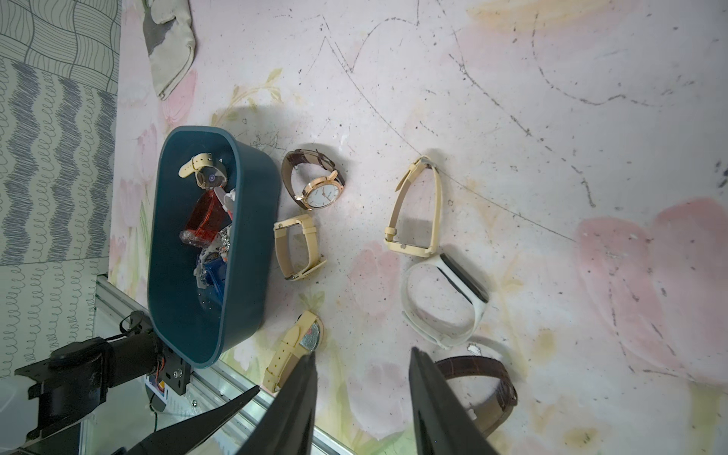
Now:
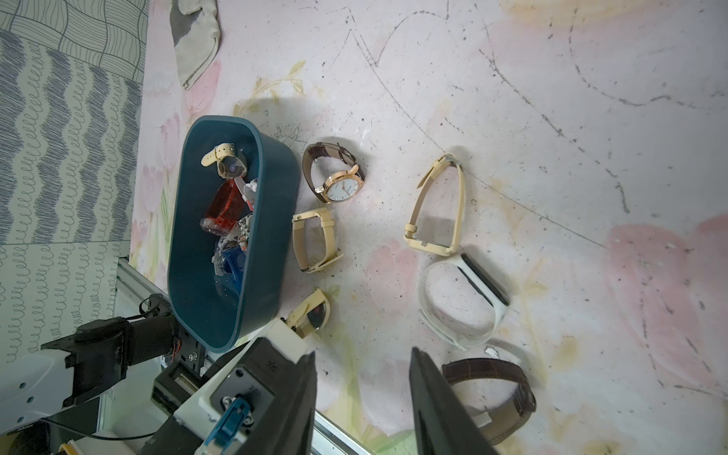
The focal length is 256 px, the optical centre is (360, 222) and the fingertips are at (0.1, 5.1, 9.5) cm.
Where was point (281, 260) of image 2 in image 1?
[264, 269]
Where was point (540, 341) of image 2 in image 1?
[519, 335]
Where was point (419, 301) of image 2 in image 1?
[402, 303]
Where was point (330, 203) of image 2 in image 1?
[311, 209]
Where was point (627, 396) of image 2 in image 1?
[601, 383]
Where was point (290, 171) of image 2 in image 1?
[270, 179]
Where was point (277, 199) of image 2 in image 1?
[257, 208]
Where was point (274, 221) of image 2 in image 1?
[255, 230]
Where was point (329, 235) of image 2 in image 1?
[311, 242]
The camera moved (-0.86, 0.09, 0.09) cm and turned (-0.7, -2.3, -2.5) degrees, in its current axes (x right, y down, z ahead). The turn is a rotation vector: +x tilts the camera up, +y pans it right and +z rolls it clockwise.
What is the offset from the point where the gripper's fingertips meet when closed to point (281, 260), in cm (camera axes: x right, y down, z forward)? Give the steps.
Match in image 1: (264, 269)
Lens distortion: small
Corrected for the turn = (264, 269) rotated by (0.7, 2.3, 2.5) degrees = (274, 261)
Parallax in x = 274 - 281 = -7 px, too small to triangulate
Depth by eye ≈ 30.7 cm
Right of the camera ≈ -9.5 cm
Down from the camera ≈ 4.3 cm
Offset = (right, down, depth) - fingertips = (-9.5, 4.3, 30.7) - (0.1, 5.1, 9.5) = (-9.6, -0.8, 21.2) cm
If I closed now, would that point be between the fingertips? no
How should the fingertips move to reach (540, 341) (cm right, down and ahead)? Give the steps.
Match in image 1: (519, 335)
Lens distortion: small
Corrected for the turn = (519, 335) rotated by (0.7, 2.3, 2.5) degrees = (527, 341)
Parallax in x = 527 - 540 = -13 px
Pixels from centre = 527 - 360 = 167 px
Depth = (focal length · move right - pixels from centre · move ahead) / parallax = (256 · (-0.86) - 167 · 0.09) / (-13) = (-220.16 - 15.03) / (-13) = -235.19 / (-13) = 18.1 cm
Right of the camera ≈ 12.8 cm
Down from the camera ≈ 7.9 cm
Offset = (right, down, depth) - fingertips = (12.8, 7.9, 18.1) - (0.1, 5.1, 9.5) = (12.7, 2.8, 8.6) cm
If I closed now, would that point be between the fingertips? no
